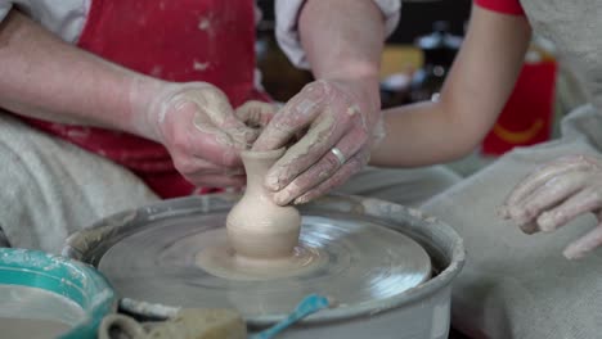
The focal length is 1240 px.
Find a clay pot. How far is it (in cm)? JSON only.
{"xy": [261, 215], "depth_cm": 133.2}
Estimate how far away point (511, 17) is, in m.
1.73
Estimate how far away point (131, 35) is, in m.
1.61
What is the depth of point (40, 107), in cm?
154.0
